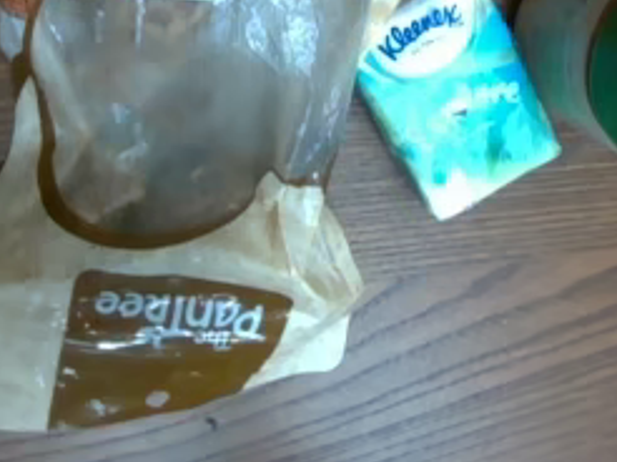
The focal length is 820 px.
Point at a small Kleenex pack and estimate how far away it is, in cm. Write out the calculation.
Location: (442, 79)
Edges: (403, 3), (502, 184)
Size in the image = √((502 − 403)² + (184 − 3)²) = 206 px
Real size ≈ 7.2 cm
Distance from the camera = focal length × real size / size in the image = 820 × 7.2 / 206 = 28.7 cm
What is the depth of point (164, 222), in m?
0.251
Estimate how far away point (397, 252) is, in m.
0.318
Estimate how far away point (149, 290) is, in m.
0.251
